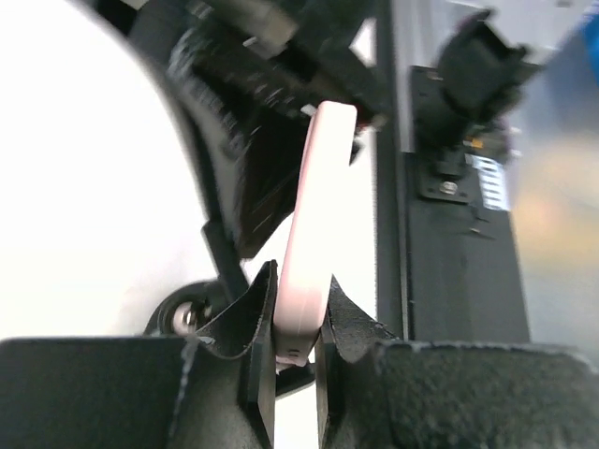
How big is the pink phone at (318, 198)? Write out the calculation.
Real size ≈ 7.6 cm
Opposite edges: (291, 363), (334, 102)
Size in the image = √((334 - 291)² + (363 - 102)²) = 265 px
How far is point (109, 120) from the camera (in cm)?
37.9
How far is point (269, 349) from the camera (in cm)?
8.5
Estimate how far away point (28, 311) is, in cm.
31.0
